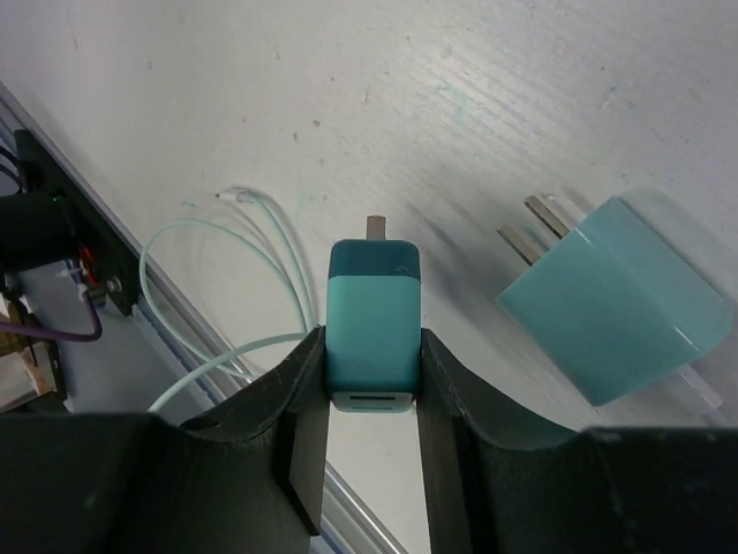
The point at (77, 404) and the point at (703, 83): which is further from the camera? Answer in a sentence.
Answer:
I think the point at (77, 404).
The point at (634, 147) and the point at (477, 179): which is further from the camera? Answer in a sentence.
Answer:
I think the point at (477, 179).
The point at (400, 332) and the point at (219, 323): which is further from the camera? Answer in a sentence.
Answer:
I think the point at (219, 323).
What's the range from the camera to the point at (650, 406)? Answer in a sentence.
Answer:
It's 14.4 centimetres away.
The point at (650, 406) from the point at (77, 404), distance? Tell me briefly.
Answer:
About 81.6 centimetres.
